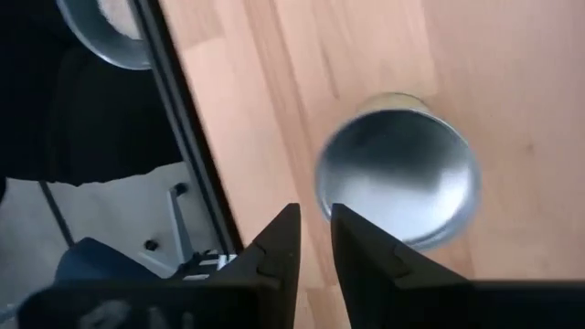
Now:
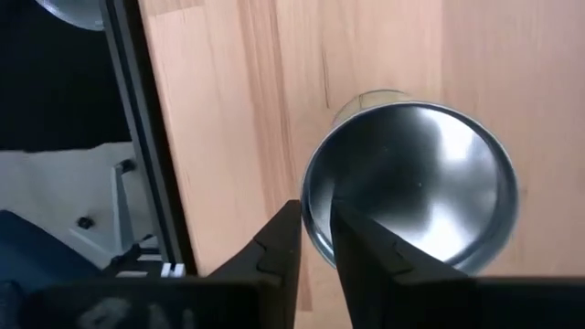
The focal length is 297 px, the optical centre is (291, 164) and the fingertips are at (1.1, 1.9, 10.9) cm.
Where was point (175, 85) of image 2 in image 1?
[211, 106]
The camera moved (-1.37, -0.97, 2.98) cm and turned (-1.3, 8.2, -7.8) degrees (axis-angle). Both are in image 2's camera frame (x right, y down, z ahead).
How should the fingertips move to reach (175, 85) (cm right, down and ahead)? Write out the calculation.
Same point in image 1: (211, 106)
Lens distortion: small
With the camera's turn undone = (211, 106) rotated by (1.3, -8.2, 7.8) degrees = (173, 82)
Shift in y = 82 - 85 = -3 px, too small to triangulate
Depth by eye ≈ 20.7 cm
Right of the camera = (x - centre x) · depth / focal length = (175 - 291) · 20.7 / 297 = -8.1 cm
Down from the camera = (y - centre y) · depth / focal length = (85 - 164) · 20.7 / 297 = -5.5 cm
Offset = (right, down, depth) - fingertips = (-8.1, -5.5, 20.7) - (1.1, 1.9, 10.9) = (-9.2, -7.4, 9.8) cm
Between the fingers? no
